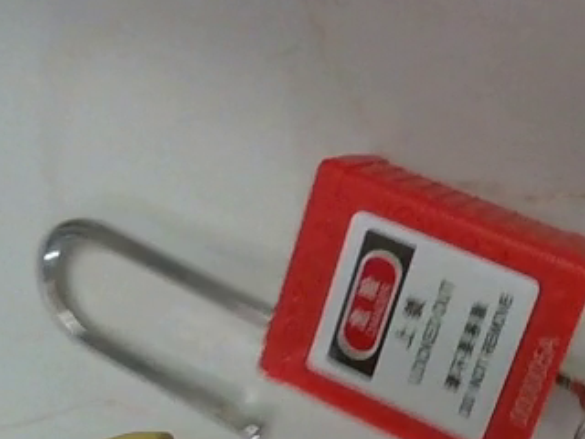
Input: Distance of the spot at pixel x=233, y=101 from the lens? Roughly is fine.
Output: 14 cm
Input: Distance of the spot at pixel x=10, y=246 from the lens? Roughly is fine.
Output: 17 cm
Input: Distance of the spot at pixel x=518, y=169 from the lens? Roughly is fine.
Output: 12 cm
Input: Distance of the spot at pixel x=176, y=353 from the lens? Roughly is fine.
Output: 15 cm
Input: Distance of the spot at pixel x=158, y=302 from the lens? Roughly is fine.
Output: 15 cm
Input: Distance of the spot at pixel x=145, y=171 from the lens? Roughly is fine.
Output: 15 cm
